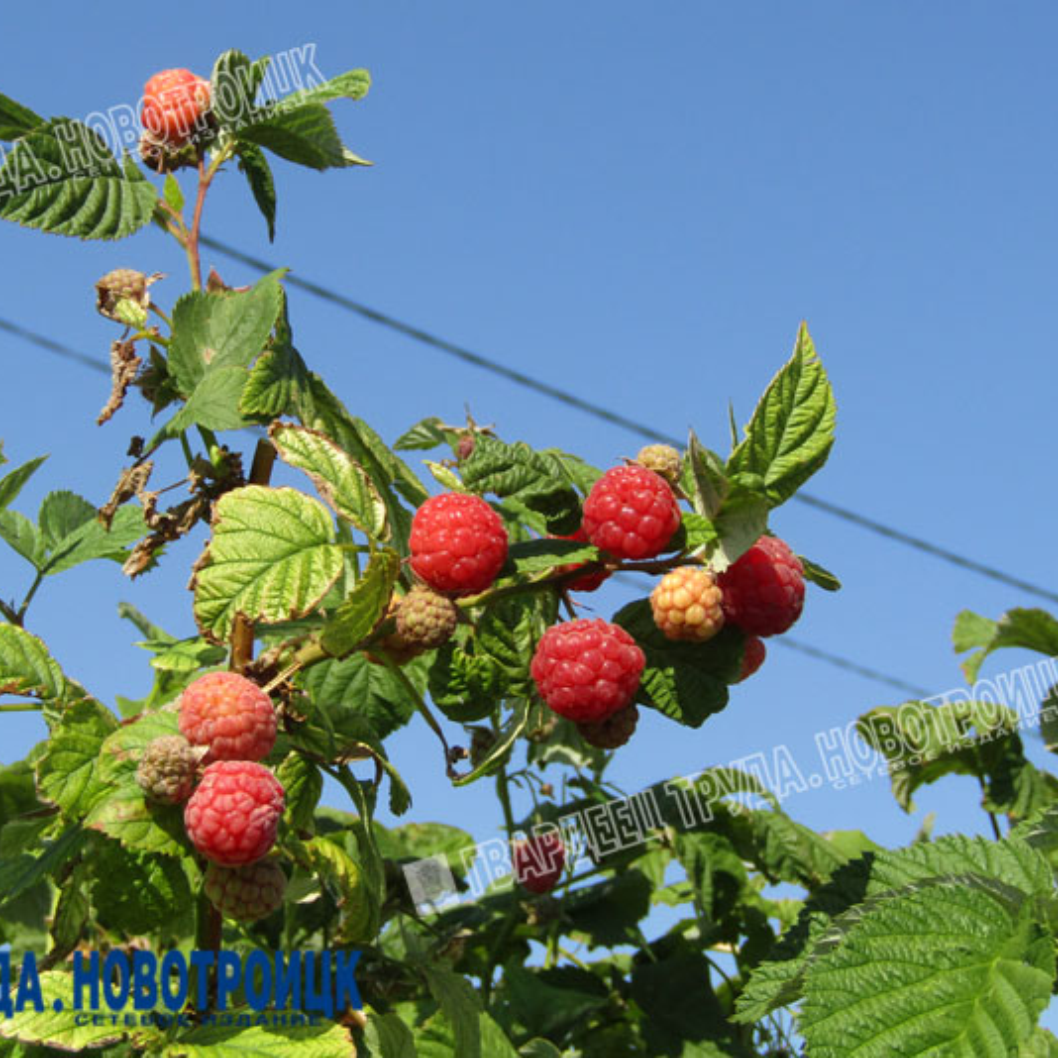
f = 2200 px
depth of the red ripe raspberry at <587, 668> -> 35.4 centimeters.
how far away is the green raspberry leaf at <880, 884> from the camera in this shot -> 38.7 centimeters.
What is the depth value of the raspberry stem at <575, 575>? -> 36.9 centimeters.
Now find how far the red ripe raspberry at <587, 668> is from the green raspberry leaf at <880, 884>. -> 7.6 centimeters.
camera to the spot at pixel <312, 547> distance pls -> 35.5 centimeters.
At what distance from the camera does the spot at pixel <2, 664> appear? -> 36.4 centimeters.
